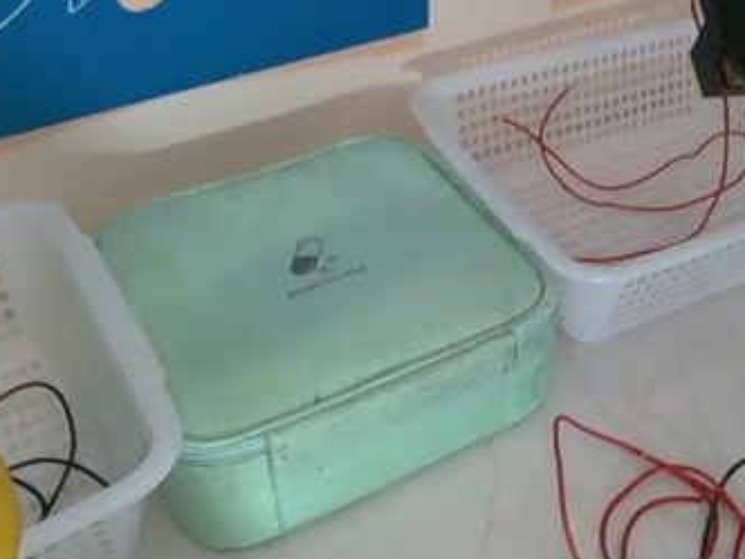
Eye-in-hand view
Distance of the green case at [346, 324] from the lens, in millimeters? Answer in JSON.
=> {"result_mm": 516}
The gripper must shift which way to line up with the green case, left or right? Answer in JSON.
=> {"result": "left"}
